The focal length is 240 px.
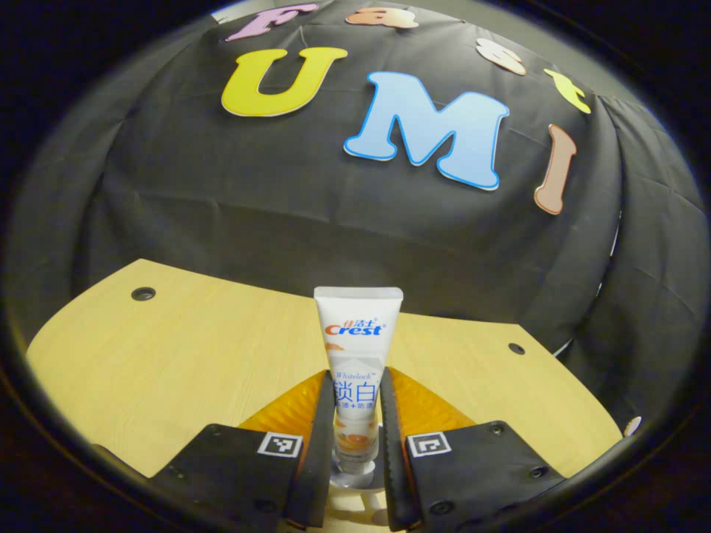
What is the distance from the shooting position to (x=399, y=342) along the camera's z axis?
0.440 meters

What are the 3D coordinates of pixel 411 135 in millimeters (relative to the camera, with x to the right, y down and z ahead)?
(124, -337, 447)

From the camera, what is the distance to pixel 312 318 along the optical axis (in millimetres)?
452

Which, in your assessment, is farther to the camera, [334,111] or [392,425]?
[334,111]

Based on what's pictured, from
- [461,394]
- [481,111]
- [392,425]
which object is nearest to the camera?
[392,425]

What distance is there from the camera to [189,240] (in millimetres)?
482

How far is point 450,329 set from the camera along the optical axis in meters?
0.538

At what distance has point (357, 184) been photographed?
1.586 feet

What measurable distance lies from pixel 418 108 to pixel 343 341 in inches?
22.36

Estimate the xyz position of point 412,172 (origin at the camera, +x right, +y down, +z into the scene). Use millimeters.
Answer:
(125, -238, 481)

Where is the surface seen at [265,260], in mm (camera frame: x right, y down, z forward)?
(-207, -17, 516)

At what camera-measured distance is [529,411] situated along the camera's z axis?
0.260m

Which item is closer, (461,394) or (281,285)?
(461,394)

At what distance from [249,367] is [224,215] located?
0.388m

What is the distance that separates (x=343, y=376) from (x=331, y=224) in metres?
0.435

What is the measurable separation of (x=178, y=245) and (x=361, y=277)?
478mm

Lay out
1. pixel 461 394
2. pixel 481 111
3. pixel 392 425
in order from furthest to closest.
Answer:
pixel 481 111 > pixel 461 394 > pixel 392 425

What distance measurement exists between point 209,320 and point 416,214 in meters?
0.487

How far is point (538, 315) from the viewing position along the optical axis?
1.949 feet

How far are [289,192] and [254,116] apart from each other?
0.243 meters

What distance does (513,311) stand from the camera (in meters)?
0.599

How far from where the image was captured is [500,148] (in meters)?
0.460
